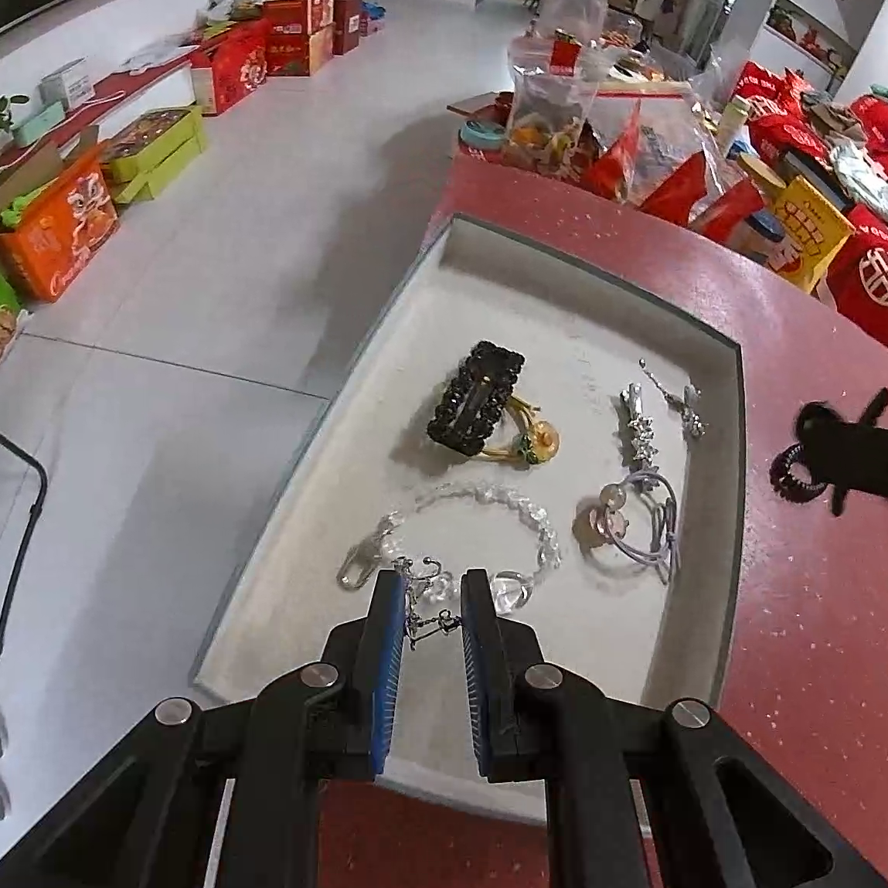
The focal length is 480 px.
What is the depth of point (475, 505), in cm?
22.2
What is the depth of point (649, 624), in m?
0.208
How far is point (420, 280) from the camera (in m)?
0.258
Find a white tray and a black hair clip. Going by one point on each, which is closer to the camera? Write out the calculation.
White tray: at (649, 643), depth ≈ 20.4 cm
Black hair clip: at (477, 396), depth ≈ 23.2 cm
Depths: 20.4 < 23.2
Closer: white tray
